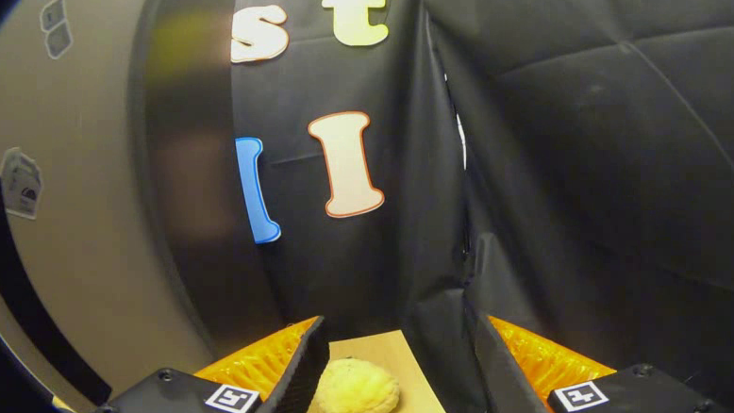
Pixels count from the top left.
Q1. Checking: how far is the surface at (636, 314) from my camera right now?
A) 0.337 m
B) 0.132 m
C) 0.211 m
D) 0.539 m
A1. A

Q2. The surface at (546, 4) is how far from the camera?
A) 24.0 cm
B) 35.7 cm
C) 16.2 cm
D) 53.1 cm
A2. B

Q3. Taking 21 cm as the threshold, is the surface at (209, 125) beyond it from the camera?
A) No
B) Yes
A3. B

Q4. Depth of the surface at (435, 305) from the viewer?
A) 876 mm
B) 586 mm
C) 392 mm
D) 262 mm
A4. A

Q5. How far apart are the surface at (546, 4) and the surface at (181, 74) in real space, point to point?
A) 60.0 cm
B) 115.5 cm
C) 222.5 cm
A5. A

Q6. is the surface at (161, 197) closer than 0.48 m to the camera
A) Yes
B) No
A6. A

